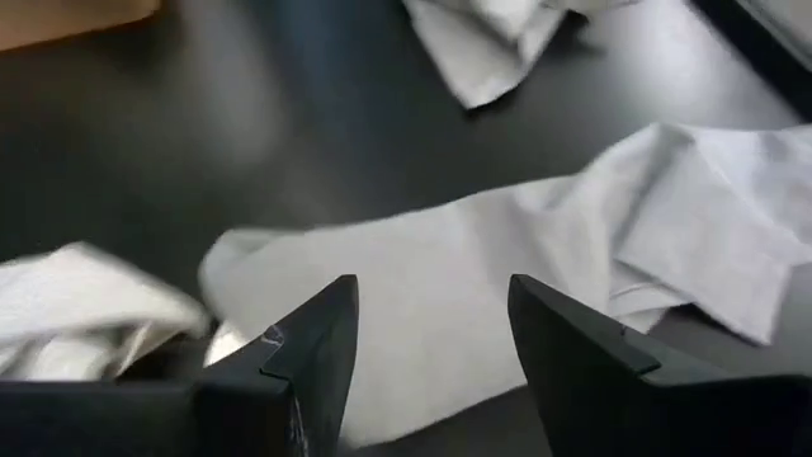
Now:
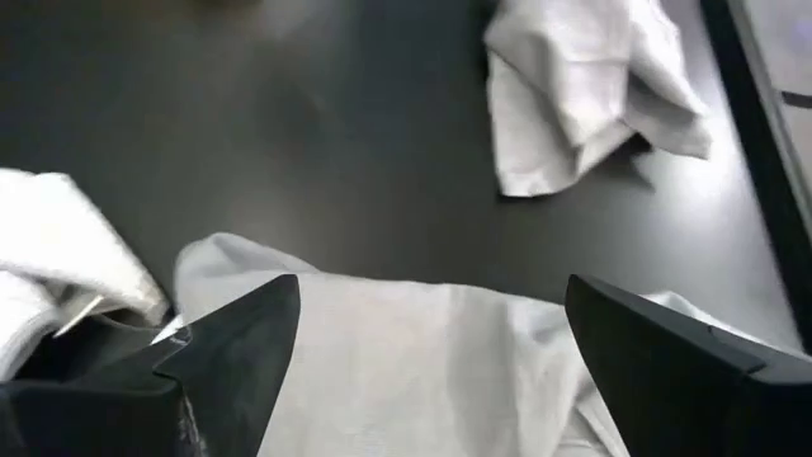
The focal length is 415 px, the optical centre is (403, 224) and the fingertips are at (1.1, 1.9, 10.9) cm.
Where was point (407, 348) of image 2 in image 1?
[438, 266]
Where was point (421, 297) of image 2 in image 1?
[433, 221]
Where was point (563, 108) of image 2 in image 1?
[487, 10]
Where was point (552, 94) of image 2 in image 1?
[474, 5]
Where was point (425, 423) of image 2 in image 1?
[482, 323]
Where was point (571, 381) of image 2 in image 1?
[599, 229]
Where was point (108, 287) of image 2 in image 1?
[150, 317]
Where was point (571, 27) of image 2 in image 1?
out of view
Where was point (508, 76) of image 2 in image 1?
[432, 11]
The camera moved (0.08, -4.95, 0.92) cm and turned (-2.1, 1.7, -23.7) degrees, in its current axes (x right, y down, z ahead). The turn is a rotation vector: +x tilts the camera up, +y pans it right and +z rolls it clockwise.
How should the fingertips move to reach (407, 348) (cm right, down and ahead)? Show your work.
Same point in image 1: (438, 266)
Lens distortion: small
With the camera's turn undone = (438, 266) rotated by (2.1, -1.7, 23.7) degrees = (409, 259)
Disparity in y = 259 - 348 = -89 px
Pixels from centre = 259 - 224 = 35 px
Depth = (focal length * move down - pixels from centre * move ahead) / disparity = (415 * (-4.95) - 35 * 0.92) / (-89) = (-2054.25 - 32.2) / (-89) = -2086.45 / (-89) = 23.4 cm
Right of the camera = (x - centre x) * depth / focal length = (407 - 403) * 23.4 / 415 = 0.2 cm
Down from the camera = (y - centre y) * depth / focal length = (348 - 224) * 23.4 / 415 = 7.0 cm
Offset = (right, down, depth) - fingertips = (0.2, 7.0, 23.4) - (1.1, 1.9, 10.9) = (-0.9, 5.1, 12.5) cm
Between the fingers? no
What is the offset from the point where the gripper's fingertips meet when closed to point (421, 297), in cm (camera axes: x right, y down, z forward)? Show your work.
Same point in image 1: (433, 221)
Lens distortion: small
With the camera's turn undone = (433, 221) rotated by (2.1, -1.7, 23.7) degrees = (423, 216)
Disparity in y = 216 - 297 = -81 px
Pixels from centre = 216 - 224 = -8 px
Depth = (focal length * move down - pixels from centre * move ahead) / disparity = (415 * (-4.95) - (-8) * 0.92) / (-81) = (-2054.25 - (-7.36)) / (-81) = -2046.89 / (-81) = 25.3 cm
Right of the camera = (x - centre x) * depth / focal length = (421 - 403) * 25.3 / 415 = 1.1 cm
Down from the camera = (y - centre y) * depth / focal length = (297 - 224) * 25.3 / 415 = 4.5 cm
Offset = (right, down, depth) - fingertips = (1.1, 4.5, 25.3) - (1.1, 1.9, 10.9) = (0.0, 2.6, 14.4) cm
Between the fingers? no
